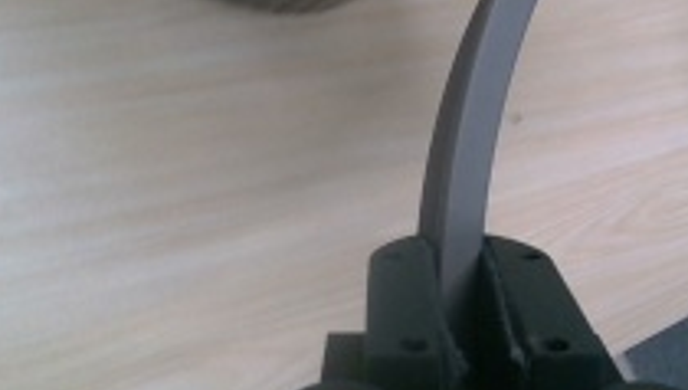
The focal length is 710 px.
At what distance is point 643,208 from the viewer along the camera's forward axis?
44.8cm

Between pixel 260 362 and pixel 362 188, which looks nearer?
pixel 260 362

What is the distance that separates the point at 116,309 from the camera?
276 mm

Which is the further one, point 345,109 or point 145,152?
point 345,109

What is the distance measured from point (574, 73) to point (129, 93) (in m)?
0.269

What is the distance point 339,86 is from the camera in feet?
1.127

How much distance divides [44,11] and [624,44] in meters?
0.349

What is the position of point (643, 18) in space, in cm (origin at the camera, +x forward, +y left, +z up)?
(47.8, -20.3, 11.9)

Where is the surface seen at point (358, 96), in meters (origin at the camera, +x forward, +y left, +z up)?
(0.349, -0.008, 0.047)

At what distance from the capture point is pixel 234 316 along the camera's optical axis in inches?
11.78

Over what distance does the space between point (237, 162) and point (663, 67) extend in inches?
12.76

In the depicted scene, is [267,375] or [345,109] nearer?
[267,375]

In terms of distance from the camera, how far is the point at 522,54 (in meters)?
0.412

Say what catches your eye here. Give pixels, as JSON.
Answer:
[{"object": "ring", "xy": [463, 139]}]

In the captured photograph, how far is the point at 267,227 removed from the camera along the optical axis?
0.313 meters

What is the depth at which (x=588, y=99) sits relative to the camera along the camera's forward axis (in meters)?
0.437

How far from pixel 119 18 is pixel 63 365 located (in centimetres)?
13.8

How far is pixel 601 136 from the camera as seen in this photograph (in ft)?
1.435
